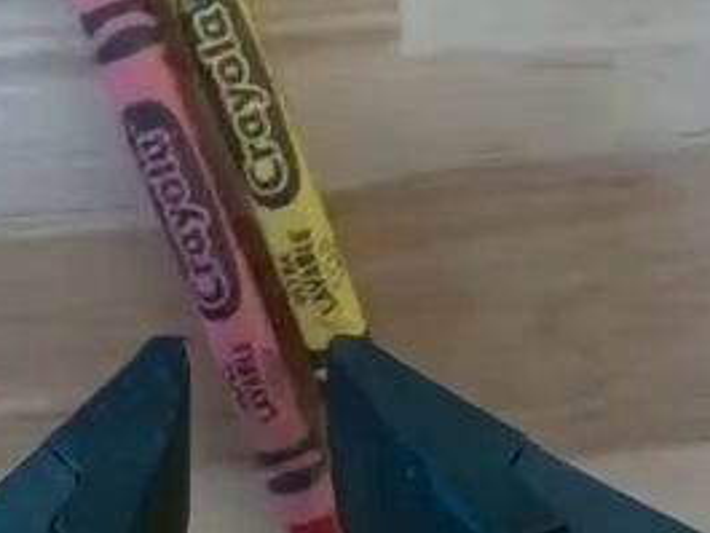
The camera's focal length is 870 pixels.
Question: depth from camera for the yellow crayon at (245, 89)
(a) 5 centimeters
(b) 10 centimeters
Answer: b

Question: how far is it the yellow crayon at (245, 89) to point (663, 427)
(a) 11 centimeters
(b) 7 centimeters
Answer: b

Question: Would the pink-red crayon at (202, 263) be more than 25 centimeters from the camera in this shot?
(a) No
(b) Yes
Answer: a

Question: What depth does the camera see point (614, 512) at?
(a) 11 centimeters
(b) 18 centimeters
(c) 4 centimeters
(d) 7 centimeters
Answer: d

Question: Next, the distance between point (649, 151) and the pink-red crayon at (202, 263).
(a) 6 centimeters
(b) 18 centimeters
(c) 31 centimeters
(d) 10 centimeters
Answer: a

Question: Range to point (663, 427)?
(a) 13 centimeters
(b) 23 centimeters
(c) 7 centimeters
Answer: a

